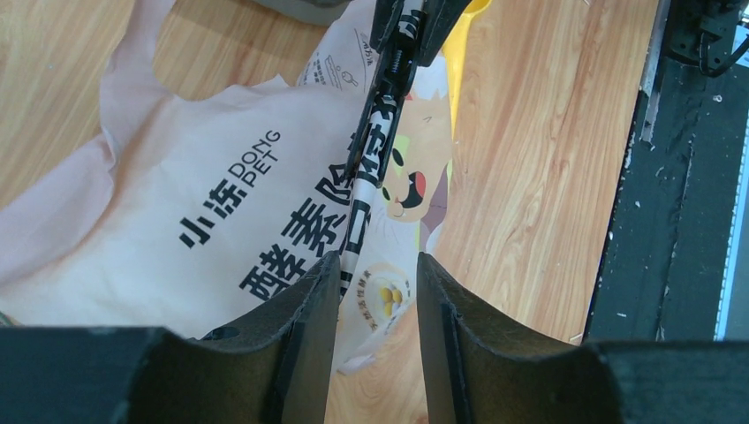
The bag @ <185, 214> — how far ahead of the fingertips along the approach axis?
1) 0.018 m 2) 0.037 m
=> 1
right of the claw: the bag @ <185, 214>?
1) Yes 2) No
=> 2
